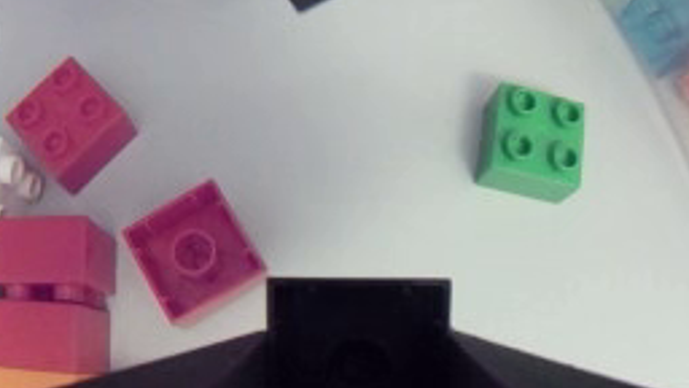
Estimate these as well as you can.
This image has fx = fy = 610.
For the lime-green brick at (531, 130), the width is 3.3 cm.
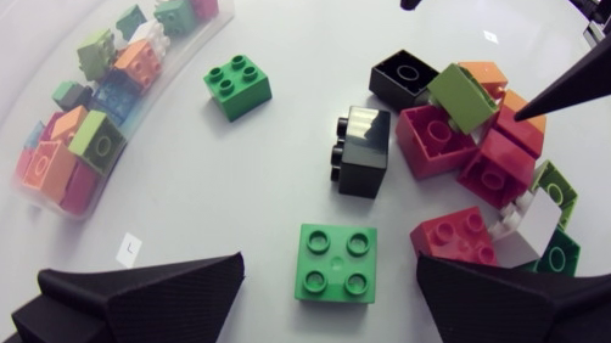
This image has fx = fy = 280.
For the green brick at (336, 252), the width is 3.1 cm.
